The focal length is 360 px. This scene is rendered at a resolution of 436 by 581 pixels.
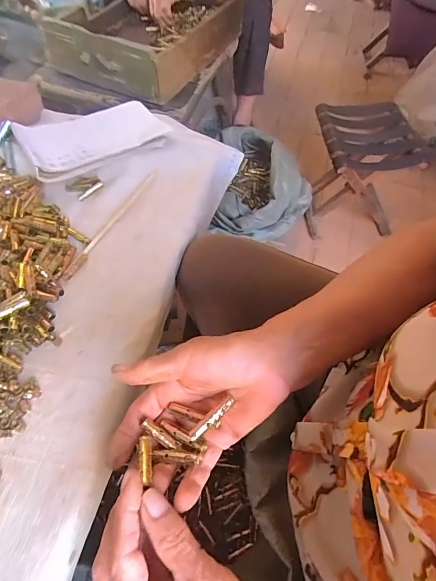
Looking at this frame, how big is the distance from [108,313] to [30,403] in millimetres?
114

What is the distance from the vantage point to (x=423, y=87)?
3.909 feet

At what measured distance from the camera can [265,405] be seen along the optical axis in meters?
0.280

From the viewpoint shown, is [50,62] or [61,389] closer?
[61,389]

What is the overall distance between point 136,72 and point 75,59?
0.513 ft

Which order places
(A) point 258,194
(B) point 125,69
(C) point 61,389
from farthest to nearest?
(A) point 258,194, (B) point 125,69, (C) point 61,389

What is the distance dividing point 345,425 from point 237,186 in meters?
0.976

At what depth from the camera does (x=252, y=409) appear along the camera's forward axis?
281 mm

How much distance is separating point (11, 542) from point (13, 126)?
1.755 ft

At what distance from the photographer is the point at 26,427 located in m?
0.342

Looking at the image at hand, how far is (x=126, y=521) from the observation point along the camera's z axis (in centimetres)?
22.2

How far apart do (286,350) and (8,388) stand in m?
0.273

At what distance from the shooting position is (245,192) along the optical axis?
1.170m

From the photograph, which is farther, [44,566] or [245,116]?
[245,116]

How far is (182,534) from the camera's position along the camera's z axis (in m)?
0.222

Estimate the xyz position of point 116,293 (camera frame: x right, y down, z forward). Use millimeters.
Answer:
(-116, 3, 416)

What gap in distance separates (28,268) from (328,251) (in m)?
0.953

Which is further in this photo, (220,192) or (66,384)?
(220,192)

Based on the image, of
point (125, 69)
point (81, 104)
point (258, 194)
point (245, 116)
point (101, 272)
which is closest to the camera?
point (101, 272)

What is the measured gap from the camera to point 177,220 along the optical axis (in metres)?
0.468

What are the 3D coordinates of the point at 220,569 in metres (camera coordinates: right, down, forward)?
(0.001, 0.168, 0.219)

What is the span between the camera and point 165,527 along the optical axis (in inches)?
8.79

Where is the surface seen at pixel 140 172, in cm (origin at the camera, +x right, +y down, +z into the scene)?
(-11.3, -17.2, 53.0)
